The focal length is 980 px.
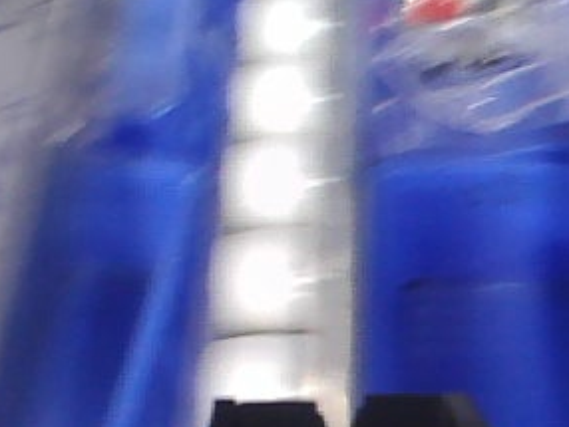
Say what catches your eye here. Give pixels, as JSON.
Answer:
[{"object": "blue bin", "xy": [544, 52]}]

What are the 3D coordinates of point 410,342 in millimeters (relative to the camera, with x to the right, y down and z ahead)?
(107, 110, 832)

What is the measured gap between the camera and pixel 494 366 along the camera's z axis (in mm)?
817

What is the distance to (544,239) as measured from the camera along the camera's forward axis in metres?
0.834

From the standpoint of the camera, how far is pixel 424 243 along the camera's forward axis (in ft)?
2.752

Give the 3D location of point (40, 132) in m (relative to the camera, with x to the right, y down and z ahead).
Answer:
(-0.075, -0.025, 0.309)

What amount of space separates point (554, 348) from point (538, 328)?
2.1 centimetres

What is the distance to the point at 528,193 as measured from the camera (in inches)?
31.57

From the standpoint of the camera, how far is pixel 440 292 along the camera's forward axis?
0.850m

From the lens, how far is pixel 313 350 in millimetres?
317

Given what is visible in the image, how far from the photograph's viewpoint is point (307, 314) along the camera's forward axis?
1.047ft

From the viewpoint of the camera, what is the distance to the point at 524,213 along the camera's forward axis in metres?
0.819
